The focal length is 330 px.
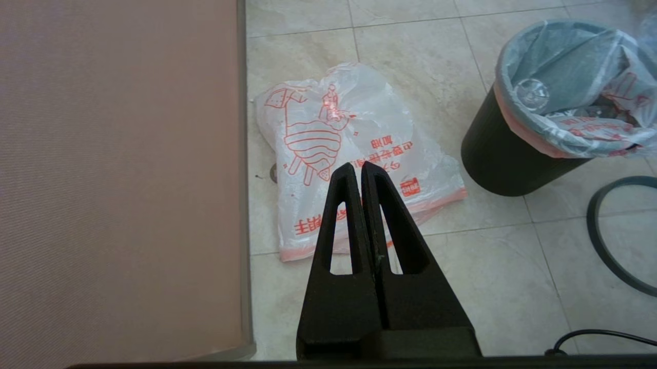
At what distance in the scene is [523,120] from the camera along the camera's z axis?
49.5cm

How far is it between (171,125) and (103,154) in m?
0.130

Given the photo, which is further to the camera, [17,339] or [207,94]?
[207,94]

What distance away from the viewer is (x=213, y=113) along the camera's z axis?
0.584 metres

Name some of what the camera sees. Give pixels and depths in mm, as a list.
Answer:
- bin [505, 164]: 633 mm

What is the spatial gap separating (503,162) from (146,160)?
0.591m

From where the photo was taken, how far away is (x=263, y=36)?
98.6 centimetres

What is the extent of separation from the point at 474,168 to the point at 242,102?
0.557m

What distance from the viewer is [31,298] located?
0.708ft

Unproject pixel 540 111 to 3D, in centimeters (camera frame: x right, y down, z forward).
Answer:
(33.0, -11.6, 52.5)

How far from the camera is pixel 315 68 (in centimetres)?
93.1

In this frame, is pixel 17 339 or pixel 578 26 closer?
pixel 17 339

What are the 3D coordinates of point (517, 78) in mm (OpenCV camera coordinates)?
(343, -197, 611)

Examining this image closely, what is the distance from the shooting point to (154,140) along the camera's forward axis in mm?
384

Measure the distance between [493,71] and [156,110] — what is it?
33.87 inches

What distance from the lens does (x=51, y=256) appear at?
9.14 inches

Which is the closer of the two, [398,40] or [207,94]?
[207,94]

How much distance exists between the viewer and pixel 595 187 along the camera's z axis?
0.744 metres
